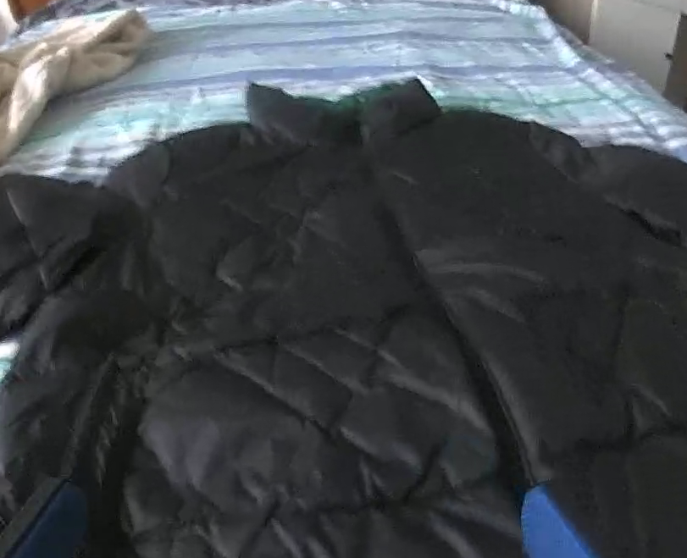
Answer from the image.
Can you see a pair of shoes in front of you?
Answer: No, no shoes in view.
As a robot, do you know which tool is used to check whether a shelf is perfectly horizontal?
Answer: A spirit level.
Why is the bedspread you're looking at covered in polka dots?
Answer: It isn't polka-dotted; the bedspread has stripes.
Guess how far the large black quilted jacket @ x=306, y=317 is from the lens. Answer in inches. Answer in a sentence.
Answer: The depth is 12.1 inches.
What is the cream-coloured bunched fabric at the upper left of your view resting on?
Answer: The bed.
